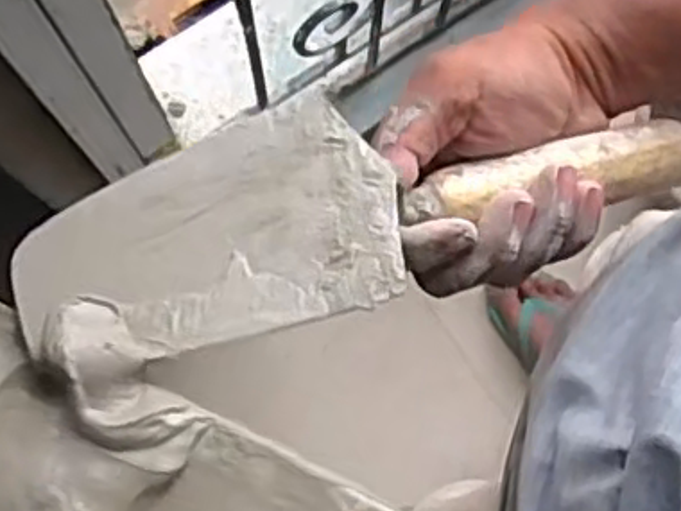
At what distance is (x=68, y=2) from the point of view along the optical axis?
621 mm

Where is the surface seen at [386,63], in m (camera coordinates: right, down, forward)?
(0.057, -0.241, 1.316)

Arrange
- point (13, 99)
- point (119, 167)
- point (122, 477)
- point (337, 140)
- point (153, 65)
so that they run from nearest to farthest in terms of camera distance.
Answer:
point (122, 477), point (337, 140), point (13, 99), point (119, 167), point (153, 65)

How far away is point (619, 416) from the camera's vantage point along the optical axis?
0.361 m

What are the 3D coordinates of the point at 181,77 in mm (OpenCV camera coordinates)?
(-202, -227, 1336)

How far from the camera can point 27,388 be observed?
0.365 metres

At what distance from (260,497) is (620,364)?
0.144 m

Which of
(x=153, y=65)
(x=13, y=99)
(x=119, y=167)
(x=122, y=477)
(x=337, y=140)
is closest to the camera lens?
(x=122, y=477)

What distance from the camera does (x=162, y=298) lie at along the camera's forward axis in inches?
14.50

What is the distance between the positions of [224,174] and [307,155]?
0.103ft

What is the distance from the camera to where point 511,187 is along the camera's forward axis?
1.384ft

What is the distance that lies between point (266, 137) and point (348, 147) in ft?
0.103

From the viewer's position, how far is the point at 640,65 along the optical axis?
44.6 cm

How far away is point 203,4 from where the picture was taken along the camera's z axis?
1.553 m

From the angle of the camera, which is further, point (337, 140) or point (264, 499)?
point (337, 140)

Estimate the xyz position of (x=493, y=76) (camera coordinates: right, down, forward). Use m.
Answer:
(0.061, -0.071, 0.416)

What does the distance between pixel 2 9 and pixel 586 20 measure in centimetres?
32.8

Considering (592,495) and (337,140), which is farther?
(337,140)

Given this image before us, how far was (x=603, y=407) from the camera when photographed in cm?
38.6

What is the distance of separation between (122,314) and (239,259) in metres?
0.045

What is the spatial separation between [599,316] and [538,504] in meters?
0.077

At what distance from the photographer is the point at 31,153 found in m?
0.818
